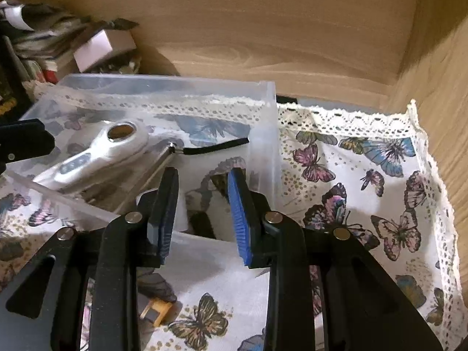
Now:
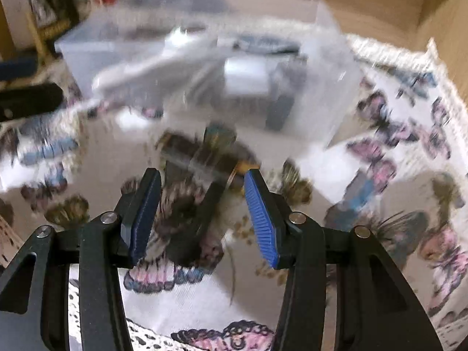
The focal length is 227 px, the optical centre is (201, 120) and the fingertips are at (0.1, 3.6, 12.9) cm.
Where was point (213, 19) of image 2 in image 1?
[153, 99]
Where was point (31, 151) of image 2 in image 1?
out of view
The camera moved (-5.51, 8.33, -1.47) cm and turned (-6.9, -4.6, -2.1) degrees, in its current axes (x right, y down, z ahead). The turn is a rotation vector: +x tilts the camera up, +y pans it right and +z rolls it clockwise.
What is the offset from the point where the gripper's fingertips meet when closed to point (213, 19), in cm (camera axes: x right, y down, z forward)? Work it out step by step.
Same point in image 1: (153, 99)
Lens distortion: too large to triangulate
Depth by eye ~ 30.8 cm
Right of the camera ~ 1.7 cm
Down from the camera ~ -14.8 cm
From the fingertips = (right, down, depth) - fingertips = (1.7, -14.8, 30.8) - (0.1, 3.6, 12.9) = (1.6, -18.4, 17.9) cm
Would closing now pinch that exact spot? no
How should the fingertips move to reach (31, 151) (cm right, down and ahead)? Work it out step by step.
Same point in image 1: out of view, so can't triangulate
Depth by eye ~ 18.4 cm
Right of the camera ~ -17.5 cm
Down from the camera ~ 3.2 cm
From the fingertips = (right, down, depth) - fingertips = (-17.5, 3.2, 18.4) - (0.1, 3.6, 12.9) = (-17.6, -0.4, 5.5) cm
Would closing now pinch that exact spot? no
